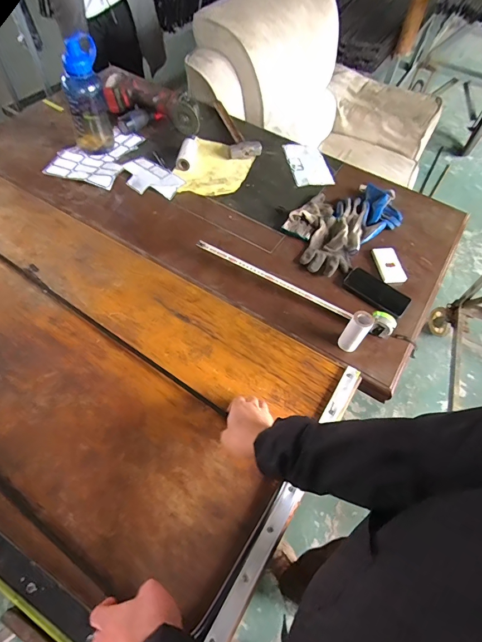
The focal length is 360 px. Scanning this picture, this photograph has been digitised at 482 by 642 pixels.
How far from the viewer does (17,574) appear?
0.53 m

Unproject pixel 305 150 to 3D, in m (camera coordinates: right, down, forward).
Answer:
(0.206, -0.548, 1.197)

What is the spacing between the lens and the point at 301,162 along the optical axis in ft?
3.82

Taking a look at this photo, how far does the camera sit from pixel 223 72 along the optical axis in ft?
4.32

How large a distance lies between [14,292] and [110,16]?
143.8 centimetres

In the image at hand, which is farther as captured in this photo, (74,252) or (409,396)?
(409,396)

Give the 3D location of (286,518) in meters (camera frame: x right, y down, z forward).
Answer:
(0.079, 0.345, 0.608)

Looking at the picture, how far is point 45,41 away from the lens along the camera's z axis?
6.323ft

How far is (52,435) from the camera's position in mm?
663

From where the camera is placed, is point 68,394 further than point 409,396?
No

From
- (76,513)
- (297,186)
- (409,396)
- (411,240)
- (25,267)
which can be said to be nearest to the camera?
(76,513)

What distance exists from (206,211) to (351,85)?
1496 millimetres

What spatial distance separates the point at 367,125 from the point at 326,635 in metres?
2.10

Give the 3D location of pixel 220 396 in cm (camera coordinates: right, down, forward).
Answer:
(-4.0, 15.3, 71.5)

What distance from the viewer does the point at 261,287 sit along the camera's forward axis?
865mm

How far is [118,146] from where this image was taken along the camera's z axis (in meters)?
1.15

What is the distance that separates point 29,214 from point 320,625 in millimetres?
1049

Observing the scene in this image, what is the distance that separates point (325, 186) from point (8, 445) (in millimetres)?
1035

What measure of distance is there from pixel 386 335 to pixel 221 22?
3.993ft

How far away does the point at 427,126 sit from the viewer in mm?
1790

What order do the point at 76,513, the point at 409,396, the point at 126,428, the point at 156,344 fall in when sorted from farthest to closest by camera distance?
the point at 409,396 → the point at 156,344 → the point at 126,428 → the point at 76,513

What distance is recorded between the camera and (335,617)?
0.32 m

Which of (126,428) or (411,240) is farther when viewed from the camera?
(411,240)
